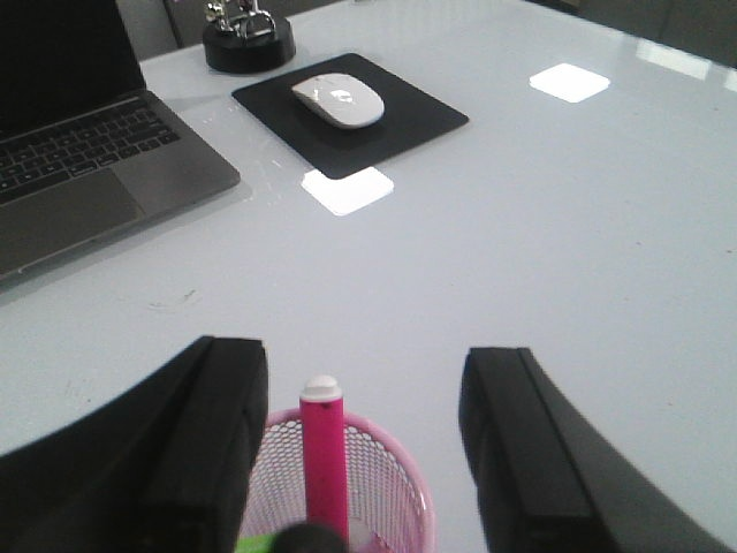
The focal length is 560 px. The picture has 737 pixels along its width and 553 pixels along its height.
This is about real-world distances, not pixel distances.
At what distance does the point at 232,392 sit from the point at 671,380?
31.5 centimetres

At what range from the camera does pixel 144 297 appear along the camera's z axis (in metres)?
0.395

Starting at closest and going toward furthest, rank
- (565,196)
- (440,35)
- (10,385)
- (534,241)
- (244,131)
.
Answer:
(10,385) → (534,241) → (565,196) → (244,131) → (440,35)

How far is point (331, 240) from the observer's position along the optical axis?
0.434m

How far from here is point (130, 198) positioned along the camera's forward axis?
462 mm

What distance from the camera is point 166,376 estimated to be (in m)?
0.096

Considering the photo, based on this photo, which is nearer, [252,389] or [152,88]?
[252,389]

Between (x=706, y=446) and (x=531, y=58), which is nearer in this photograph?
(x=706, y=446)

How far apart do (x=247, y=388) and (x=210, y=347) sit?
1.6cm

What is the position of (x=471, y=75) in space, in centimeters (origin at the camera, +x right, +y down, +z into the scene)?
(11.3, -19.4, 62.6)

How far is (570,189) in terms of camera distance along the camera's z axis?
1.541 feet

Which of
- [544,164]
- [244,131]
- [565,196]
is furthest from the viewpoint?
[244,131]

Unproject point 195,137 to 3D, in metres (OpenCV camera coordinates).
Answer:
(-0.163, -0.106, 0.529)

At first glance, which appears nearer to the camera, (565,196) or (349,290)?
(349,290)

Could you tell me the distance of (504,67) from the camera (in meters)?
0.638

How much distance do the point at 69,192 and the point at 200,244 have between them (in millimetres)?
130

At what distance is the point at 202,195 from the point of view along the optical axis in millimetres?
466

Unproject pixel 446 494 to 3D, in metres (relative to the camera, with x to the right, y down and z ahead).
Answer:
(0.039, 0.125, 0.291)

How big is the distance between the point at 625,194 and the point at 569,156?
65mm

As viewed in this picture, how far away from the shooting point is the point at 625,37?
2.242 ft

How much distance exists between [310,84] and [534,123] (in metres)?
0.225

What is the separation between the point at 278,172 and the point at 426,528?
37.0 cm

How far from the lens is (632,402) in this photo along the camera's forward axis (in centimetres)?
32.4
